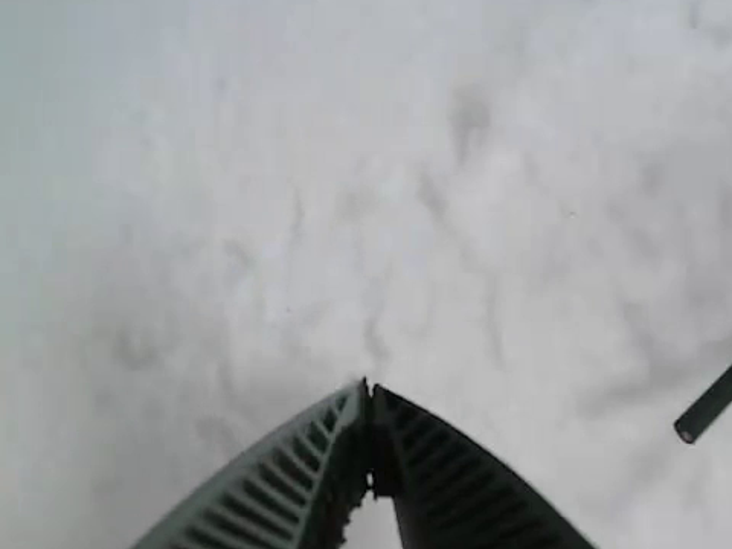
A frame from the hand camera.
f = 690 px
At what distance from the camera does the spot at pixel (433, 302) appear? In centimetres, please.
The range from the camera to the spot at pixel (433, 302) is 18.0 cm.

the depth at the spot at pixel (429, 90)? In centimetres, please.
From the lens, the spot at pixel (429, 90) is about 20.1 cm away.

I'd like to know which is nearer the camera: the spot at pixel (54, 316) or the spot at pixel (592, 58).
Measured from the camera, the closer of the spot at pixel (54, 316) and the spot at pixel (592, 58) is the spot at pixel (592, 58).

What is the distance between the spot at pixel (429, 90) and the spot at pixel (659, 46), measured point to point? In centimetres, please.
The distance of the spot at pixel (429, 90) from the spot at pixel (659, 46) is about 6.4 cm.

